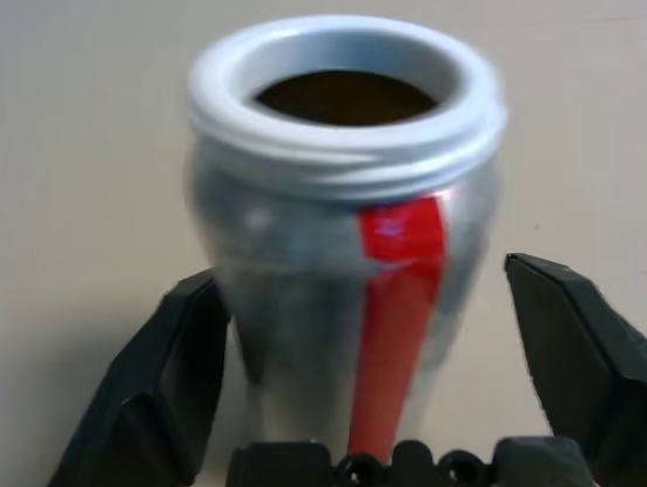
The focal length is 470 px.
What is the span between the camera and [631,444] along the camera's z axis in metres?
0.071

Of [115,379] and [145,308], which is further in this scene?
[145,308]

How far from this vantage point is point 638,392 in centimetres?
7.0

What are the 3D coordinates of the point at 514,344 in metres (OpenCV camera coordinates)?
(0.070, 0.037, 0.166)

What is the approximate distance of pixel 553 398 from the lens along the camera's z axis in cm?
9.0

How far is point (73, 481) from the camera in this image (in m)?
0.061

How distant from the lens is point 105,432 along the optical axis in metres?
0.067

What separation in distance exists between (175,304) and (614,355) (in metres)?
0.080

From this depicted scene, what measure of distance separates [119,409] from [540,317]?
0.083m

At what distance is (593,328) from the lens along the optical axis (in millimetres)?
80

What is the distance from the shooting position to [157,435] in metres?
0.078

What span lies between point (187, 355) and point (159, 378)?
12 mm

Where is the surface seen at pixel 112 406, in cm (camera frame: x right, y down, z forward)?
(-3.2, 2.5, 7.1)

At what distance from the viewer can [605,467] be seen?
0.248ft

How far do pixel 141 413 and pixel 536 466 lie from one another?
5.9 centimetres

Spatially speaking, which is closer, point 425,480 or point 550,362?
point 425,480

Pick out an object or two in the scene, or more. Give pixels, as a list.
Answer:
- bottle (348, 245)
